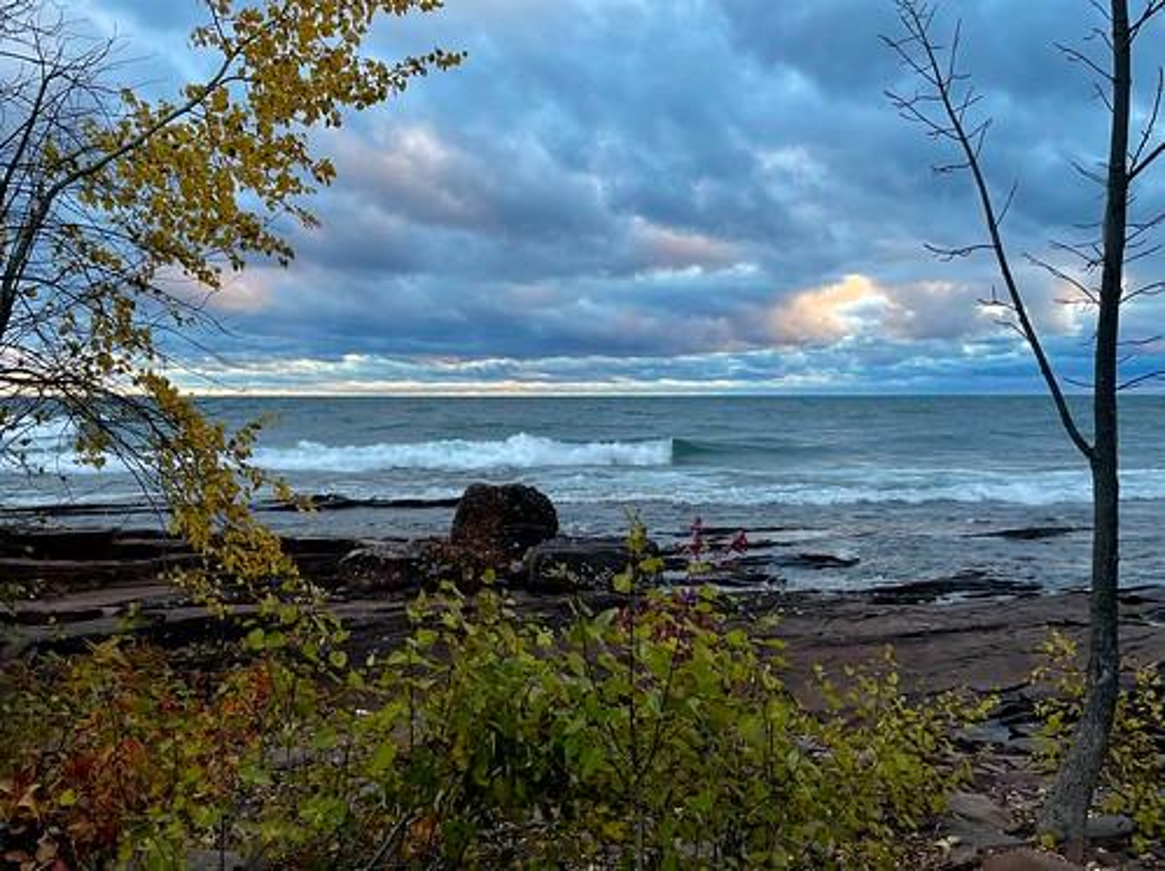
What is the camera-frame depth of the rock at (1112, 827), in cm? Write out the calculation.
Edge pixels: (1085, 828), (1133, 828)
Real size parallel to the image plane ≈ 28.7 cm
Size in the image = 1133 - 1085 = 48 px
Focal length ≈ 1000 px
Distance = focal length × real size / size in the image = 1000 × 28.7 / 48 = 597.9 cm
